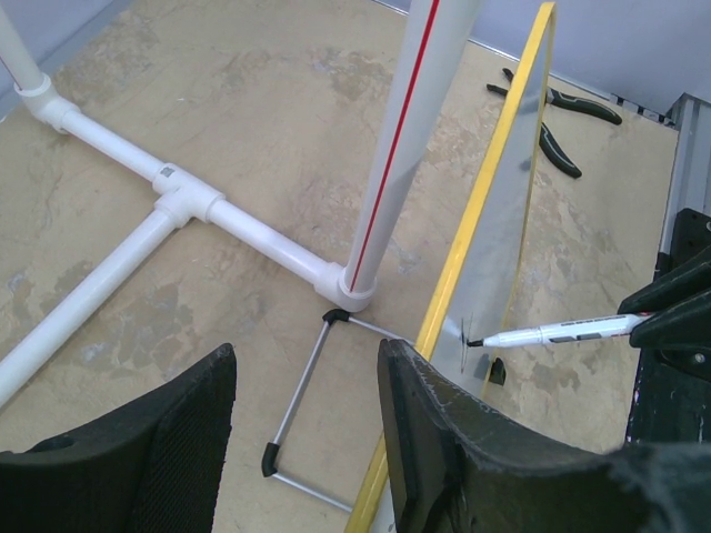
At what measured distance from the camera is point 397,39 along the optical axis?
630mm

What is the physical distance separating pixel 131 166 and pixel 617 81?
0.640 metres

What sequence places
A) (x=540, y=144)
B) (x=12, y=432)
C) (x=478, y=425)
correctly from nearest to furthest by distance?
(x=478, y=425)
(x=12, y=432)
(x=540, y=144)

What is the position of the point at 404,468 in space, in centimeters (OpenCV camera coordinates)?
(1.2, 5.0, 11.9)

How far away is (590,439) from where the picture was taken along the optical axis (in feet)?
1.416

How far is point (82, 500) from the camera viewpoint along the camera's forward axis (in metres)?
0.058

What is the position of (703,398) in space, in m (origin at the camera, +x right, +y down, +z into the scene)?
(0.330, 0.125, 0.457)

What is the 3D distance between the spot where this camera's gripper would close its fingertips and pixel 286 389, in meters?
0.280

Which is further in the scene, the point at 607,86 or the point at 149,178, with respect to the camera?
the point at 607,86

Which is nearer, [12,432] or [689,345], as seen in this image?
[689,345]

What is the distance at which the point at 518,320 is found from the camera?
473 mm

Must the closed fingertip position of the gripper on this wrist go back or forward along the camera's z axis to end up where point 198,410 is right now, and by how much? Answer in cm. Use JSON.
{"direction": "back", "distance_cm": 4.2}

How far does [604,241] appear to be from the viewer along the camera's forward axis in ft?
1.746

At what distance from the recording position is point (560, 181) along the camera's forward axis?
0.560 metres

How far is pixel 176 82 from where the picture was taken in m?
0.547

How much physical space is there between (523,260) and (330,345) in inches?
8.89

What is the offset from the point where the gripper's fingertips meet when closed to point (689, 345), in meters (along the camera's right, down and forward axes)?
(0.171, 0.012, 0.082)

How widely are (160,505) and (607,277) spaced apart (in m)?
0.524

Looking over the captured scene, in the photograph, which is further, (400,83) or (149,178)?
(149,178)

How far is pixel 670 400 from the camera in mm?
455

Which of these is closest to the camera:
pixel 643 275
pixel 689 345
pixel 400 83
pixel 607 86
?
pixel 400 83

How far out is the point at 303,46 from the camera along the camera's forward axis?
0.601 meters

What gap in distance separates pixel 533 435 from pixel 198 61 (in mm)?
598

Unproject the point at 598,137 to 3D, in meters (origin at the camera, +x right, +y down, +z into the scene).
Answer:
(0.302, -0.161, 0.602)

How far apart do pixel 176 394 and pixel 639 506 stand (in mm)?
86

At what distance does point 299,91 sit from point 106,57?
23.0 centimetres

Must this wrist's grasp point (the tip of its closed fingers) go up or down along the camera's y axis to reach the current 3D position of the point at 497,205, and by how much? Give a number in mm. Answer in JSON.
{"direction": "up", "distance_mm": 52}
